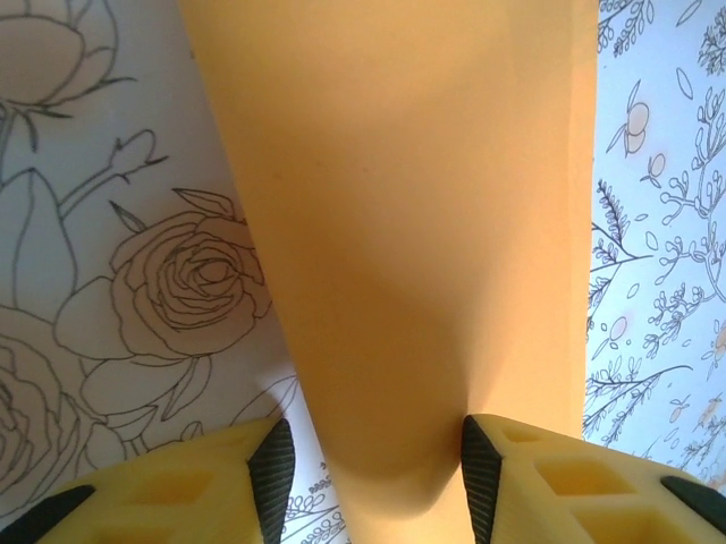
[request] I'm wondering how far pixel (107, 146) is from pixel (270, 359). [cm] Reply in plain English.
[reply] About 4.6 cm, straight-line.
[request] Looking from the camera, how much further away is pixel (606, 94) than pixel (116, 270) in cm? Reply in plain English.
[reply] Around 4.3 cm deeper.
[request] Now find how far pixel (116, 270) is from pixel (43, 391). [cm] Reply in plain English.
[reply] Straight line: 2.2 cm.
[request] Kindly provide the distance between pixel (241, 440) and pixel (606, 94). [cm] Reply in plain English.
[reply] 11.6 cm or so.
[request] depth of pixel (270, 359)
[cm] Reply in plain English.
[reply] Looks like 8.6 cm.
[request] Where along the depth axis is pixel (241, 440), counting from the camera in cm? Reply in plain English.
[reply] Roughly 7.8 cm from the viewpoint.
[request] I'd like the distance from the camera to pixel (521, 425). [cm] Reply in plain English.
[reply] Roughly 8.2 cm from the viewpoint.
[request] Can you tell how far pixel (107, 146) is from the camera in cm? Reply in plain English.
[reply] Roughly 6.2 cm.
